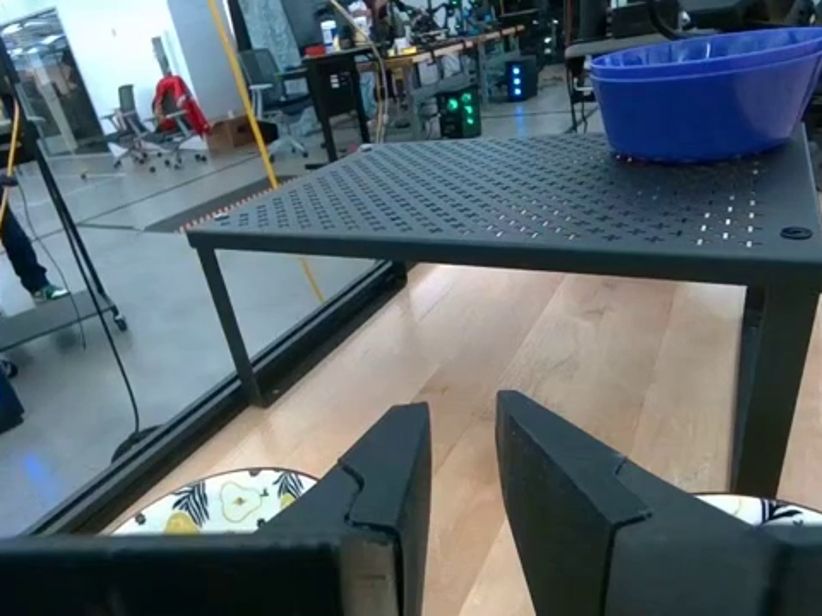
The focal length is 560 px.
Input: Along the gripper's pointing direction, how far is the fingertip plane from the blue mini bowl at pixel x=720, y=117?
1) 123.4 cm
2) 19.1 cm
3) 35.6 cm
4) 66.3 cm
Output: 2
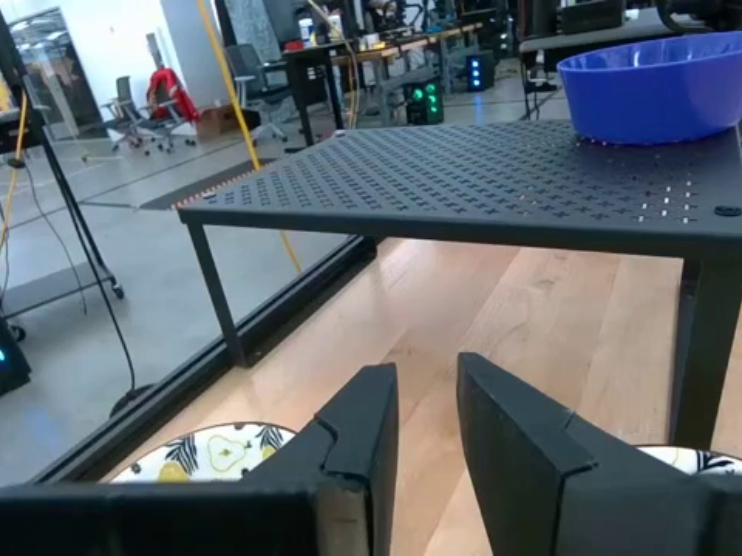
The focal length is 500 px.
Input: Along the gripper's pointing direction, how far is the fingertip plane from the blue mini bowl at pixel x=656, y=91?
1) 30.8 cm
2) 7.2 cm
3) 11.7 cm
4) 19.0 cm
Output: 4
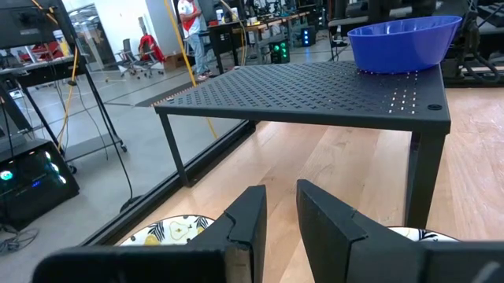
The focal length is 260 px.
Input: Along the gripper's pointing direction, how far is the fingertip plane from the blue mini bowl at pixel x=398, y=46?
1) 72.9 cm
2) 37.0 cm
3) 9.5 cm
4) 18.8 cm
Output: 4
